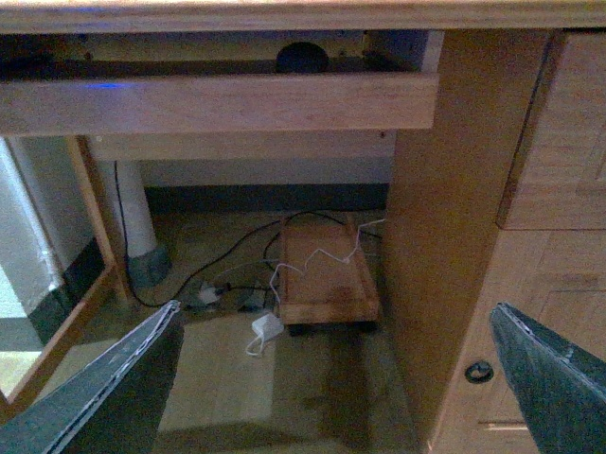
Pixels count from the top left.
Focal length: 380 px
Input: What's the depth to the point at <338, 415>? No need to be exact.
Output: I'd estimate 0.81 meters.
Input: Is the point at <26, 271> nearer the camera than the point at <525, 317> is? Write 1 for yes and 0 for no.
Output: 0
Input: Determine whether the point at <131, 207> is positioned at a distance of less than 0.63 meters from the camera. Write 1 for yes and 0 for no.
Output: 0
Input: Find the depth of the point at <574, 198>. No need to be exact.
Output: It's roughly 0.40 meters from the lens.
Input: In the actual world, the point at <26, 216> is how far from the point at <287, 411>? No need to be exact.
Output: Around 0.75 meters, point to point.
Input: Work out how far the point at <26, 216> is from the camera's viewpoint. No need to be exact.
Output: Roughly 0.88 meters from the viewpoint.
Input: What depth does the camera see the point at <287, 411> at? No need to be exact.
Output: I'd say 0.82 meters.
